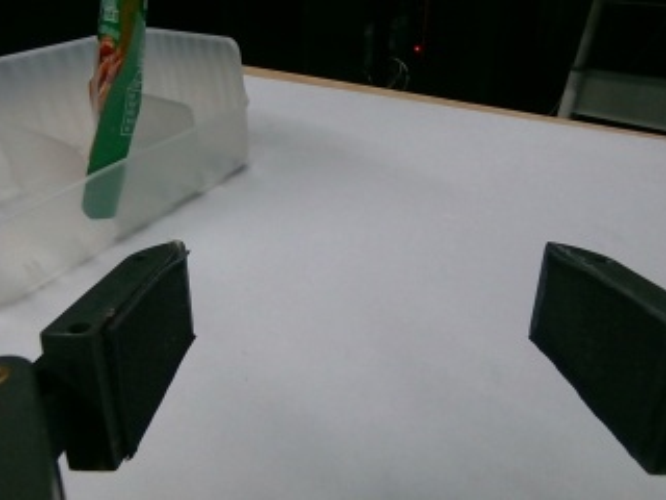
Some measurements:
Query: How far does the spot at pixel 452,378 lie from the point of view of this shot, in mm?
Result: Approximately 199 mm.
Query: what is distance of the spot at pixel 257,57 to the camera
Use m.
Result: Approximately 1.621 m.
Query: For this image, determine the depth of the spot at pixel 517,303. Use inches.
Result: Approximately 9.2 in.
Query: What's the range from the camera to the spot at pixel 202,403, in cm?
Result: Approximately 19.1 cm.
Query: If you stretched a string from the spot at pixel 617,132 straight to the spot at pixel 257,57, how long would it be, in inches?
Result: Approximately 57.4 in.
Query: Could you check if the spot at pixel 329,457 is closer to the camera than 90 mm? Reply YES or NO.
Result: NO.
